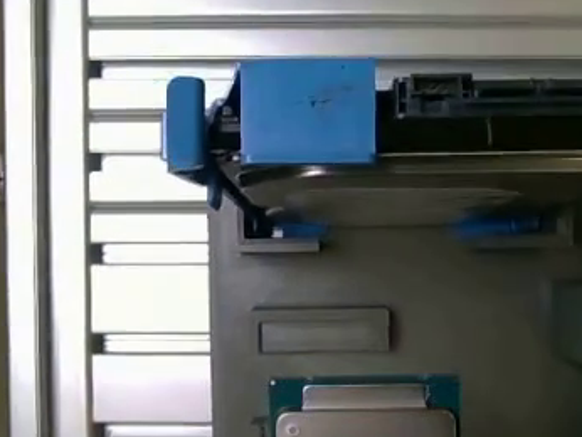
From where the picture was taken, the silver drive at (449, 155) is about 0.13m away.
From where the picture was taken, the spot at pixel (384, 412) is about 0.14m away.
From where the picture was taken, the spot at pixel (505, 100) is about 0.13m away.
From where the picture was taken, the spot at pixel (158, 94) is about 0.29m away.
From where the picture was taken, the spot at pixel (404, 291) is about 0.27m away.
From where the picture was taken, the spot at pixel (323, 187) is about 0.15m away.
